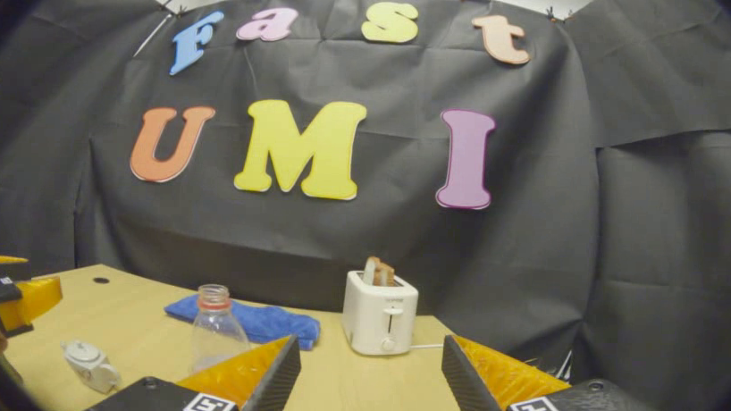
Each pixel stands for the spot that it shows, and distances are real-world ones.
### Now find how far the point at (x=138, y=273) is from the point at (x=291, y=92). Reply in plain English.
In the real scene, the point at (x=291, y=92) and the point at (x=138, y=273) are separated by 91.3 centimetres, point to point.

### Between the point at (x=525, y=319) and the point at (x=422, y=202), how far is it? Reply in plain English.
distance from the point at (x=422, y=202) to the point at (x=525, y=319) is roughly 47.1 centimetres

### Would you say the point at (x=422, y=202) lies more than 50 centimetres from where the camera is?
Yes.

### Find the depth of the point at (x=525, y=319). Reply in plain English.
From the lens, the point at (x=525, y=319) is about 63.2 centimetres away.

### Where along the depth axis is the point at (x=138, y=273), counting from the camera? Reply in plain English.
The distance between the camera and the point at (x=138, y=273) comes out to 77.7 centimetres.

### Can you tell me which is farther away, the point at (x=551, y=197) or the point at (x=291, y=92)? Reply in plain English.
Comparing the point at (x=551, y=197) with the point at (x=291, y=92), the object at greater depth is the point at (x=291, y=92).

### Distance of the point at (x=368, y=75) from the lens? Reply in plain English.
The point at (x=368, y=75) appears at a camera distance of 83.3 centimetres.

